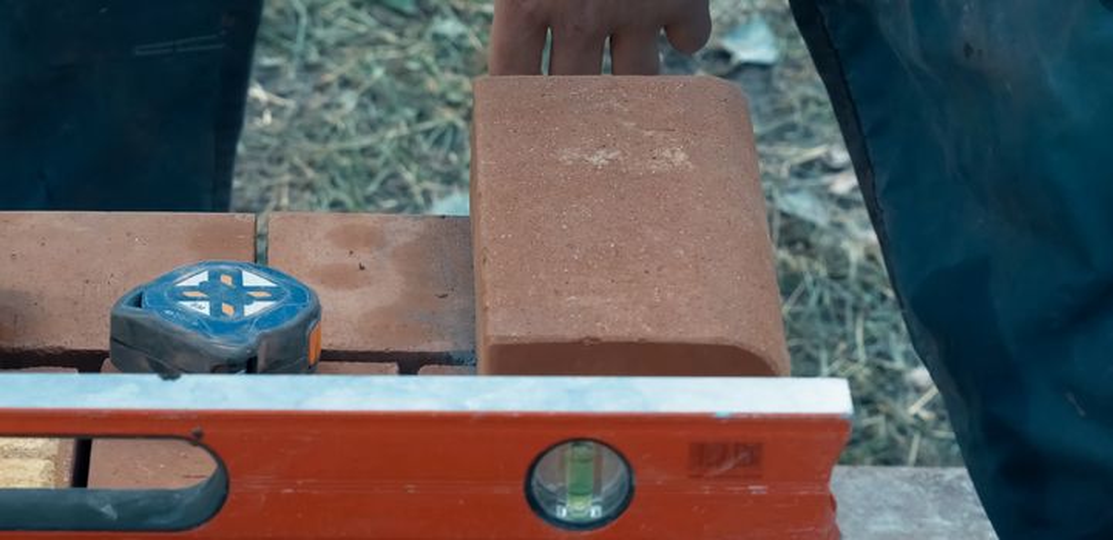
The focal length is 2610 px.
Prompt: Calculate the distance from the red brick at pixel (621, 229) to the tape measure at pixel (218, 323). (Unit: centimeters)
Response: The distance is about 16.5cm.

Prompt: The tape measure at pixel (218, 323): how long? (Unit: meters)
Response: Somewhere around 0.081m.

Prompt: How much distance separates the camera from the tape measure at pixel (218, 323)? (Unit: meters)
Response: The depth is 1.009m.

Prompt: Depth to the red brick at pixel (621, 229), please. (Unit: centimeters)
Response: Maybe 104.7cm.

